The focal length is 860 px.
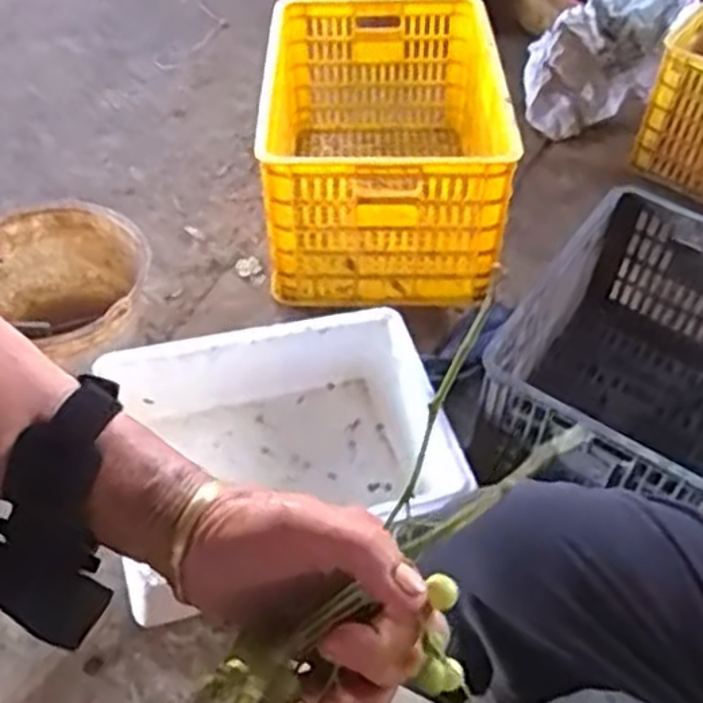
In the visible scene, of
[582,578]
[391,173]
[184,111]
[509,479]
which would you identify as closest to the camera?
[509,479]

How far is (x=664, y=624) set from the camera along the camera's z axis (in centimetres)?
74.3

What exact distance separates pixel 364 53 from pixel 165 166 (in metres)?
0.501

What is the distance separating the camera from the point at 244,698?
1134mm

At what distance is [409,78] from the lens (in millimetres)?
1831

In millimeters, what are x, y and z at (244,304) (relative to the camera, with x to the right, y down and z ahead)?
(-191, -86, 1530)

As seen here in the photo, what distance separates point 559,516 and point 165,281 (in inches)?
38.46

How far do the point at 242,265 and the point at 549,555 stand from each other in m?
0.993

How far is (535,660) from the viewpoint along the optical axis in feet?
2.532

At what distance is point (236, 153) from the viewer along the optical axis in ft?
6.144

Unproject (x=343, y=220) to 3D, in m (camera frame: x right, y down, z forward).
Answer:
(-0.014, -0.219, 1.408)

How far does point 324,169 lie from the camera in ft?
4.268

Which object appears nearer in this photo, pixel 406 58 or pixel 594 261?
pixel 594 261

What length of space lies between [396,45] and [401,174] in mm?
623

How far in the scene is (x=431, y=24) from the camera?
5.693 feet

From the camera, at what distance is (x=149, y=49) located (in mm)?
2189

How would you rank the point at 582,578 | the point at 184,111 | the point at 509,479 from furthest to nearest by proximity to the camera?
the point at 184,111
the point at 582,578
the point at 509,479

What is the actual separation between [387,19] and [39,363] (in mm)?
1570

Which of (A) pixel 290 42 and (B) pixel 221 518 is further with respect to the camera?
(A) pixel 290 42

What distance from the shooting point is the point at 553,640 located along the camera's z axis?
0.764 meters

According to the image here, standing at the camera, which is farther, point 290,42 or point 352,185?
point 290,42

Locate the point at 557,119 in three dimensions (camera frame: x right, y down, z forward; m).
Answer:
(0.485, -0.547, 1.978)

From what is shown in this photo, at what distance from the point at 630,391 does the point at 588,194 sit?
58.4 cm
